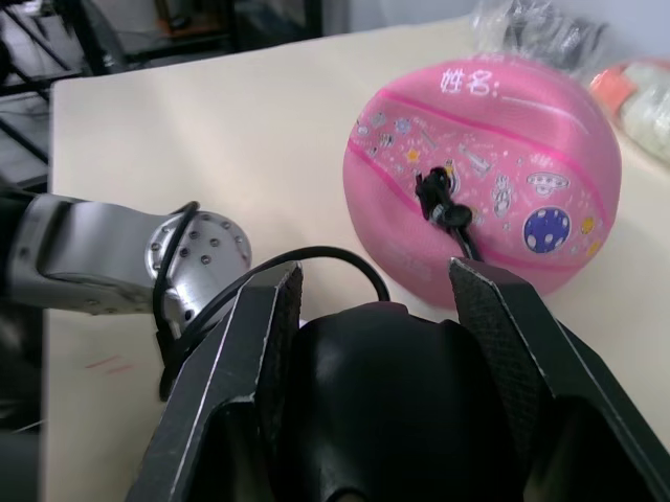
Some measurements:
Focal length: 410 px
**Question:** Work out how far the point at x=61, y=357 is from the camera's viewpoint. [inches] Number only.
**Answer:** 10.9

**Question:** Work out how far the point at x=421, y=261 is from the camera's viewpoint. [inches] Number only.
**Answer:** 9.6

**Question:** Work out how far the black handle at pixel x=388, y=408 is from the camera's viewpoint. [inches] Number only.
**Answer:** 2.6

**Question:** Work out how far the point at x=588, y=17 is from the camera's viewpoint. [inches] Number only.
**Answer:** 21.7

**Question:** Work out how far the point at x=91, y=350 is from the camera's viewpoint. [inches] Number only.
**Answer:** 11.0

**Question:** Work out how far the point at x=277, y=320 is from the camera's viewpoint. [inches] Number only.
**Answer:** 2.9

